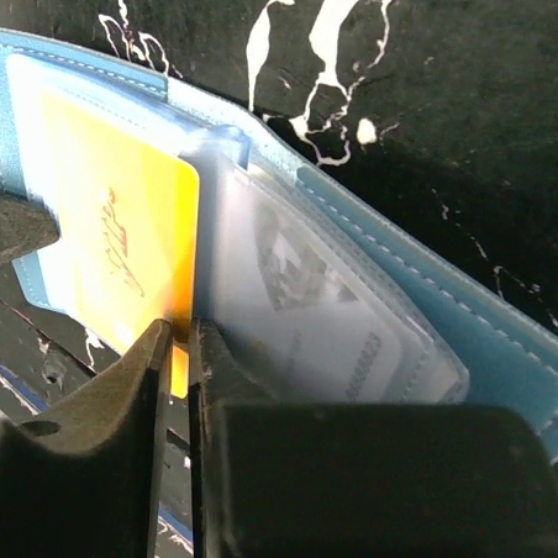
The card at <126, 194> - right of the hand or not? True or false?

False

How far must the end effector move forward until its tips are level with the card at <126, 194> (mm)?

16

